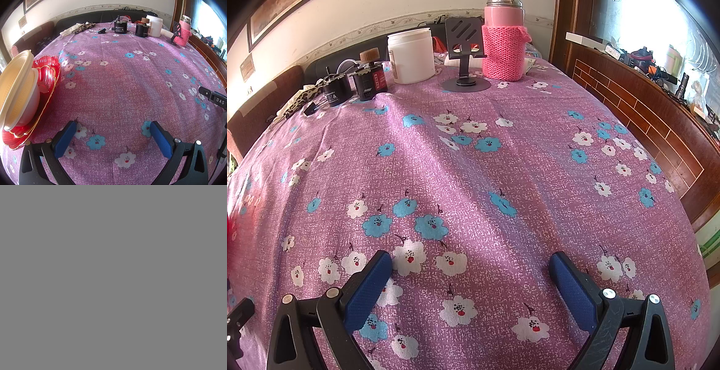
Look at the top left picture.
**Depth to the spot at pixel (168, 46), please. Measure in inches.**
9.1 inches

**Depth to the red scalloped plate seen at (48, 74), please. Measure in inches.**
5.6 inches

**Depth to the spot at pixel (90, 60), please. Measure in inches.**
7.5 inches

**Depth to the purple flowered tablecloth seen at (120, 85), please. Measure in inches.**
5.8 inches

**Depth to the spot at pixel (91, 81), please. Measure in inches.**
6.0 inches

